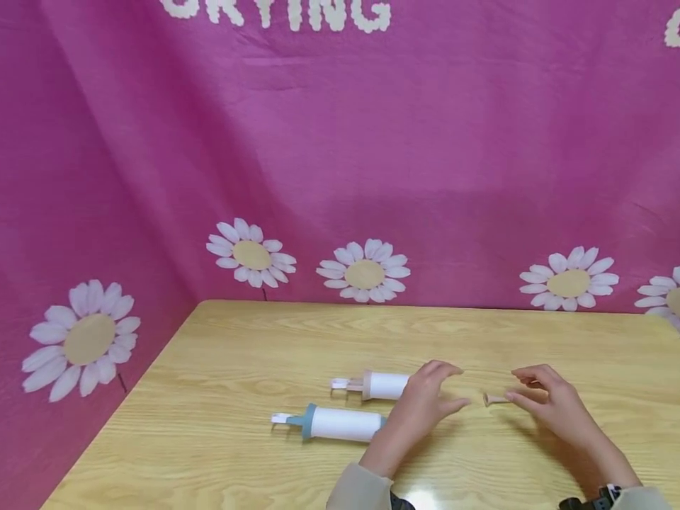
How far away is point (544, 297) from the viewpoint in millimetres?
689

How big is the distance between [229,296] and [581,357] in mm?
714

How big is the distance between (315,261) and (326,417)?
1.006 ft

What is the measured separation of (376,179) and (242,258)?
335mm

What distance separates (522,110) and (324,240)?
39.1cm

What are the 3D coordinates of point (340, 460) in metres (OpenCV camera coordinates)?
(0.002, 0.319, 0.497)

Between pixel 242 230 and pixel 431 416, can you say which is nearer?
pixel 431 416

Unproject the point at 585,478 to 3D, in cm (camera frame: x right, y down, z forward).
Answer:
(32.2, 32.6, 43.6)

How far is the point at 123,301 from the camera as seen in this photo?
58.1 cm

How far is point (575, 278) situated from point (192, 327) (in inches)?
30.18

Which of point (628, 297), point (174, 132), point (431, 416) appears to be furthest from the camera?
point (628, 297)

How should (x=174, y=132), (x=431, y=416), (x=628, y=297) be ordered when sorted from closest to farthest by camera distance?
(x=431, y=416) → (x=174, y=132) → (x=628, y=297)

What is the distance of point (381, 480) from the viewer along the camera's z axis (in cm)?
39.5

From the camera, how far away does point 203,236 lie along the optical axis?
2.334ft

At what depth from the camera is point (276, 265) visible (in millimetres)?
721

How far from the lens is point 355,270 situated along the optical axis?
69.9 centimetres

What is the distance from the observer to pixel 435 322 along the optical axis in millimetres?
702

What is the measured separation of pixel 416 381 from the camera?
474 mm

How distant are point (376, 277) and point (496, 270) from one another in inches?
9.18

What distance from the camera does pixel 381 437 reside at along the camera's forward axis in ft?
1.44

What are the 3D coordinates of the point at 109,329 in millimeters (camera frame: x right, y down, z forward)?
(-330, 120, 546)

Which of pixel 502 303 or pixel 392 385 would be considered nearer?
pixel 392 385

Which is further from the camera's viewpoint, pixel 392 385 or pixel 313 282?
pixel 313 282
